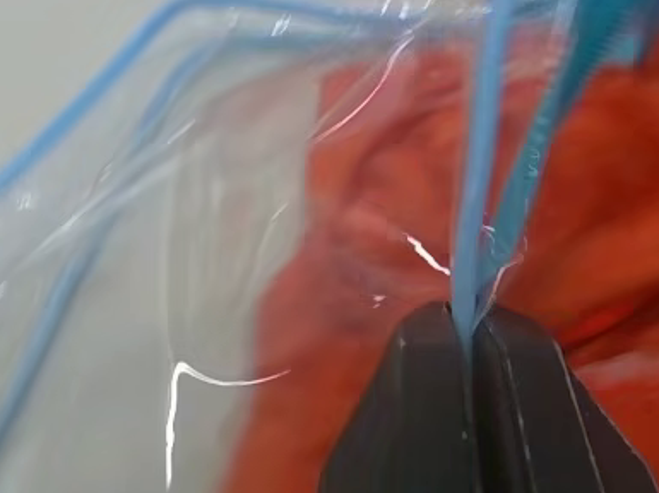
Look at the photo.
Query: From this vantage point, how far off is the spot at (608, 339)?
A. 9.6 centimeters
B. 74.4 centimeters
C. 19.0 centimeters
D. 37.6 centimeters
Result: A. 9.6 centimeters
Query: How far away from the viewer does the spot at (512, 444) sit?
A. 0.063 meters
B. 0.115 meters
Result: A. 0.063 meters
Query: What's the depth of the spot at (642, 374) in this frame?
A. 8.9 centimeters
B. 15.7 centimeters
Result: A. 8.9 centimeters
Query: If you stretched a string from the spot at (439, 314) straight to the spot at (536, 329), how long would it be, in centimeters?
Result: 1.2 centimeters
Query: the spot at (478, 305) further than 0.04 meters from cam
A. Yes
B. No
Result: A. Yes
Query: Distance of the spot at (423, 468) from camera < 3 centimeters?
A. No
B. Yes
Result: A. No
